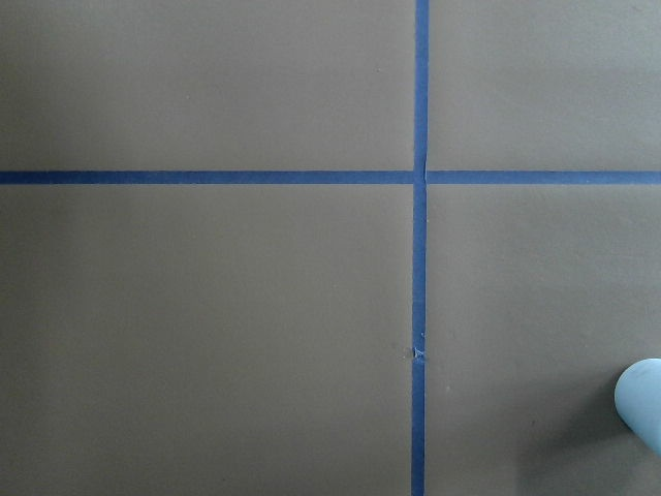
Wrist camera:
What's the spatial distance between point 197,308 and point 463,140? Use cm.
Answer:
23.7
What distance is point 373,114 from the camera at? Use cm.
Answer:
35.9
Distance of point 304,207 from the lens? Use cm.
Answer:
36.3
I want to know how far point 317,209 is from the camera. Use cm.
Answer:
36.2
